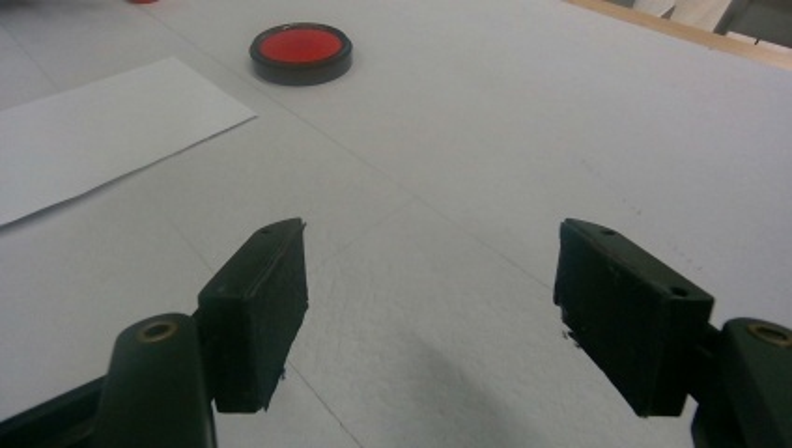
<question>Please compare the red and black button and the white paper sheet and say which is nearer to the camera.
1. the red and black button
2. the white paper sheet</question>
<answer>2.</answer>
